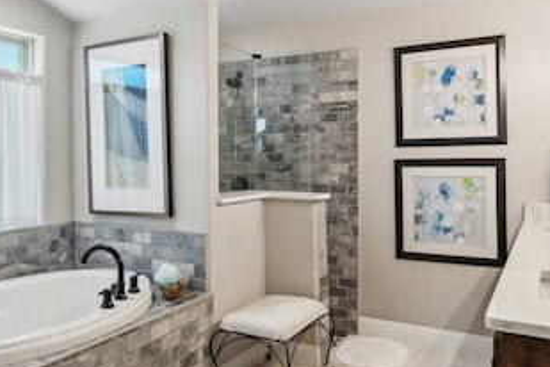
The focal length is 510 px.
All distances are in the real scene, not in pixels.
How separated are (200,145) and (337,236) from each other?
1.58m

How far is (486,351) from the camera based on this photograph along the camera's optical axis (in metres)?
3.70

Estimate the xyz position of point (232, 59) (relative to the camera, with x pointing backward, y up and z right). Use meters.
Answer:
(-3.96, 0.98, -0.35)

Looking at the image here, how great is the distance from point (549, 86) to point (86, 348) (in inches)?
126

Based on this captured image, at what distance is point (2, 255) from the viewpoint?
3054mm

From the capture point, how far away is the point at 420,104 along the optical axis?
12.4 ft

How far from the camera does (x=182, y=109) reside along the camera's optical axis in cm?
299

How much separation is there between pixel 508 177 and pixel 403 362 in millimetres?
1432

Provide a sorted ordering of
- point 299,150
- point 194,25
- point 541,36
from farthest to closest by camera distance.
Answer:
point 299,150 > point 541,36 > point 194,25

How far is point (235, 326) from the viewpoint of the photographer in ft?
9.50

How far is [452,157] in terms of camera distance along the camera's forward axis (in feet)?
12.2

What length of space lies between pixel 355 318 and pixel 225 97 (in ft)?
6.43

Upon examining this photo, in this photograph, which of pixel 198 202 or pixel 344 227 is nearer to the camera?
pixel 198 202

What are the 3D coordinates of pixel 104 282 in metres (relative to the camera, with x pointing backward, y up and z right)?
(-3.10, -0.60, -1.06)

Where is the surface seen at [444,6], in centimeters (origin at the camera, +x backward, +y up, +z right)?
(-371, 127, 120)

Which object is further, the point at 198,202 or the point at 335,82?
the point at 335,82

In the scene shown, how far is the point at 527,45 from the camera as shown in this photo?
3513mm

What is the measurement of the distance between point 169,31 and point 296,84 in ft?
4.52

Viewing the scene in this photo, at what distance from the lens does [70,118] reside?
3.49 meters

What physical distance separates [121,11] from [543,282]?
2743mm

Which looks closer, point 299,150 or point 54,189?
point 54,189

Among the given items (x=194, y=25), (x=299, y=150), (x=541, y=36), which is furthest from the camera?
(x=299, y=150)

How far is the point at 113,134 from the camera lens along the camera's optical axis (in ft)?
10.8
